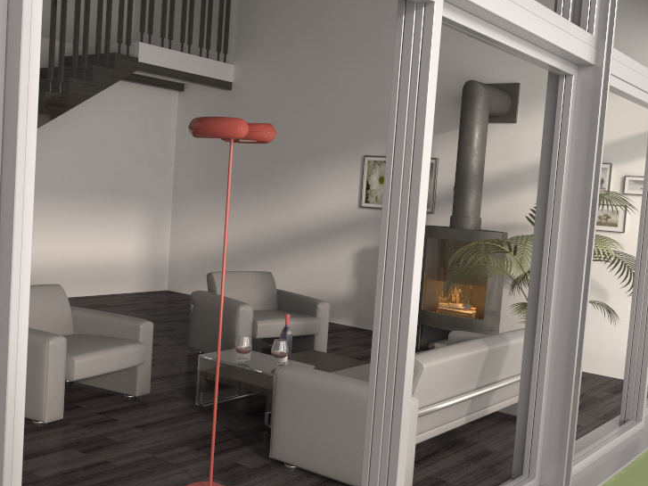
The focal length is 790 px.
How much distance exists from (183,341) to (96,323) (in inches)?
78.3

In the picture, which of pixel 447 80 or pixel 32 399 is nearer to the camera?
pixel 32 399

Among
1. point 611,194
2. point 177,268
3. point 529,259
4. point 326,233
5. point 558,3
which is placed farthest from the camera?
point 177,268

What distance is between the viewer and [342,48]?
8.97 meters

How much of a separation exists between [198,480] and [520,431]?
172 centimetres

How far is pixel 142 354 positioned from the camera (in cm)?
521

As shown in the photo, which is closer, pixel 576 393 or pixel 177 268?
pixel 576 393

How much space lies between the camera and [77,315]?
553cm

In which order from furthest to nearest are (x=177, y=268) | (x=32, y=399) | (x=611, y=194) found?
(x=177, y=268) → (x=611, y=194) → (x=32, y=399)

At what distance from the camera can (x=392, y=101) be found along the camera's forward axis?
9.23 ft

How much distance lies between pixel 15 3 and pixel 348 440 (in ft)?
9.65

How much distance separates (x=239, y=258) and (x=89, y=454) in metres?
5.81

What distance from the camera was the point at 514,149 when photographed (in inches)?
304

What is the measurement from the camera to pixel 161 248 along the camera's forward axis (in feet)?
35.0

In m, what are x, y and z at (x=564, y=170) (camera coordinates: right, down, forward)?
(1.22, -0.37, 4.01)

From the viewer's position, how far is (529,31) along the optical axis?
131 inches

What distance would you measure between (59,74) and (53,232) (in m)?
2.06

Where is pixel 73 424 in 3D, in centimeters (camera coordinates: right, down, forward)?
(-150, 108, 473)

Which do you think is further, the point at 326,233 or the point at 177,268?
the point at 177,268

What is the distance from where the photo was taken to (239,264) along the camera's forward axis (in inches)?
393

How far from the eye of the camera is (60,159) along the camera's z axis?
9.29 meters

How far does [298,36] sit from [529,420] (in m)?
6.37

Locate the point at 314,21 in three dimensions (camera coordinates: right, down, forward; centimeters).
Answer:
(-11, -257, 921)
